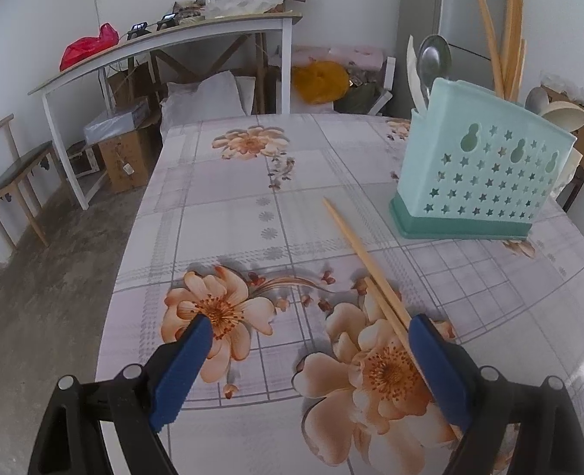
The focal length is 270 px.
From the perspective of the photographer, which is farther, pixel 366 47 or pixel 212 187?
pixel 366 47

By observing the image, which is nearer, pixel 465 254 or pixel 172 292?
pixel 172 292

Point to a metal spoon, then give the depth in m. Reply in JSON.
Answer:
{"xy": [433, 61], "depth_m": 0.155}

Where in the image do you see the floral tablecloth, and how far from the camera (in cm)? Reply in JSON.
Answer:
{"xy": [238, 199], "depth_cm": 26.7}

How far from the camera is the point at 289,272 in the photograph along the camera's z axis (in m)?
0.20

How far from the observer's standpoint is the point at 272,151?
1.141 ft

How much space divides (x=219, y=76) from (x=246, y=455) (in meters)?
1.50

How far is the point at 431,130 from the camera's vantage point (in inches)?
6.47

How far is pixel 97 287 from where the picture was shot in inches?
29.40

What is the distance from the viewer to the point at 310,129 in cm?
40.4

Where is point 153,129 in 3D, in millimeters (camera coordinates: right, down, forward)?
(-706, -550, 1132)

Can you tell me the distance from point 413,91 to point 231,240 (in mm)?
194

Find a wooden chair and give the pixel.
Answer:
[10, 174]

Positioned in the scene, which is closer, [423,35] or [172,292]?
[172,292]

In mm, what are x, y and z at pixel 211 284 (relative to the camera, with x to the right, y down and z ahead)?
(-60, 35, 191)

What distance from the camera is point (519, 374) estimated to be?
119 mm

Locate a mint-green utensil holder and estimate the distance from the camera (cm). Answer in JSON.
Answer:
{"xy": [482, 182], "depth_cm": 18.2}

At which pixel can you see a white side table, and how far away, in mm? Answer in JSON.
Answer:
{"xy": [165, 44], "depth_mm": 662}

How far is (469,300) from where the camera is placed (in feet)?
0.56

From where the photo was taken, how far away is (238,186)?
286mm

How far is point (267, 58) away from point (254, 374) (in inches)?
73.45

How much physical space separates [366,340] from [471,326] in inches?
3.33

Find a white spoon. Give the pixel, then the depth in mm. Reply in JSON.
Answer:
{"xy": [414, 74], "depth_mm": 157}
